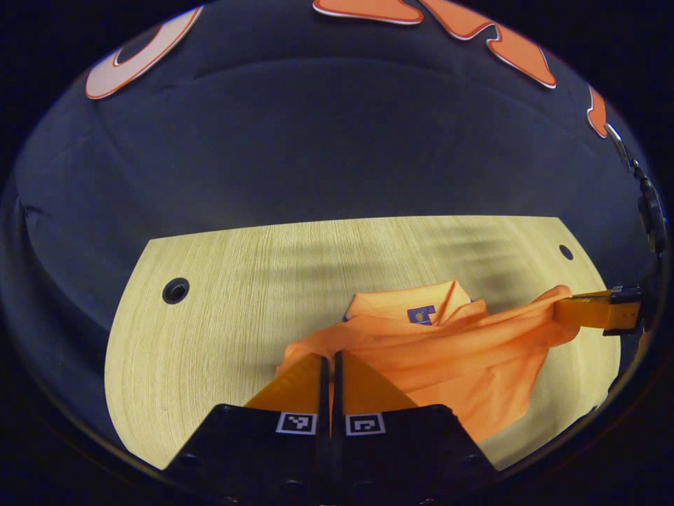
Prompt: What's the z-distance of the pale wooden table at (x=218, y=309) from the camera? (in cm) A rough figure will do. Say it as you would aloud.
Response: twenty-eight centimetres

Prompt: How far back from the lens is point (x=279, y=264)? (in cm) A rough figure will do. Say it as you would aloud.
Response: thirty-five centimetres

Prompt: Estimate depth: point (x=482, y=277). (in cm) A rough figure will do. Say it as you would aloud.
Response: thirty-two centimetres

Prompt: At what distance from the camera does point (x=456, y=148) appear? (in cm) A rough figure will do. Say it as you would aloud.
Response: thirty centimetres

Prompt: depth check: point (x=479, y=270) vs point (x=483, y=379), which is farther
Response: point (x=479, y=270)

Prompt: Find the distance between point (x=204, y=365) and the camera. (in cm) A rough figure will do. Say it as you would aloud.
Response: twenty-two centimetres

